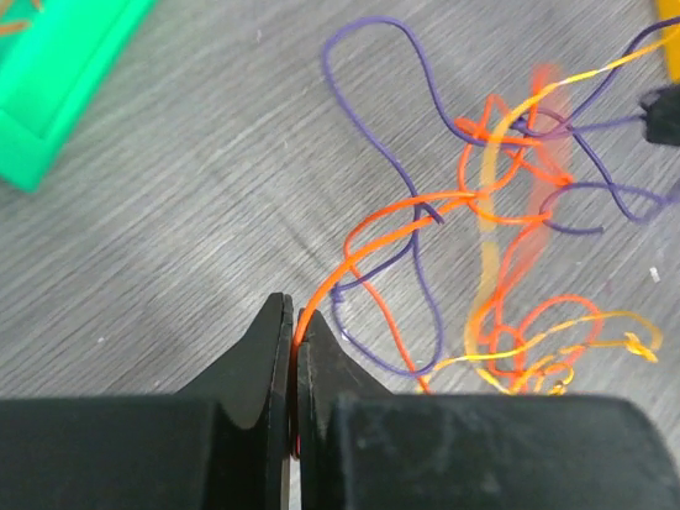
**Question:** From this vantage point, how far off is the point at 175,148? Reply in plain English.
**Answer:** It's roughly 20.6 cm from the lens.

**Question:** Give me the range from the camera to the point at 447,35. Reply in plain English.
**Answer:** Depth: 26.5 cm.

**Question:** the depth at the point at 338,352? Reply in plain English.
**Answer:** 10.4 cm or so.

**Question:** Compare the depth of the point at 379,279 and the point at 116,47. Which is farther? Reply in plain English.
**Answer:** The more distant is the point at 379,279.

**Question:** Compare the depth of the point at 381,292 and the point at 611,78; which is closer to the camera? Reply in plain English.
**Answer:** The point at 381,292 is nearer the lens.

